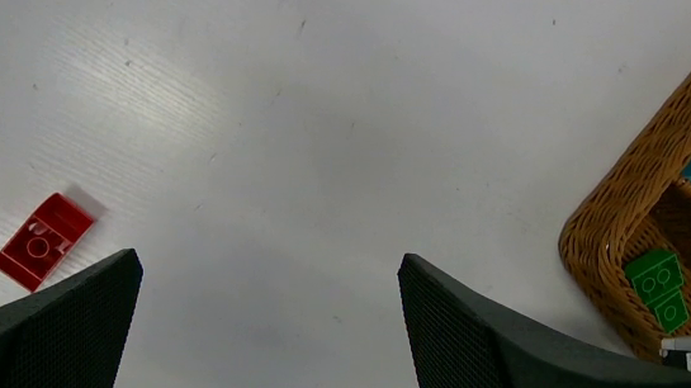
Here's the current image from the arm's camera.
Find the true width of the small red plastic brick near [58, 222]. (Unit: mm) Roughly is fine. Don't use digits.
Thirty-two millimetres.
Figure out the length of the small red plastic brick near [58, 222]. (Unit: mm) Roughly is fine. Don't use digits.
Sixty-two millimetres.
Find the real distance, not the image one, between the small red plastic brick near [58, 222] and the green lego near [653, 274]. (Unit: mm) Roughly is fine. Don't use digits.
Four hundred seventy-seven millimetres.
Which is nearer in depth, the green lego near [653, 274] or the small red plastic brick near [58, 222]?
The small red plastic brick.
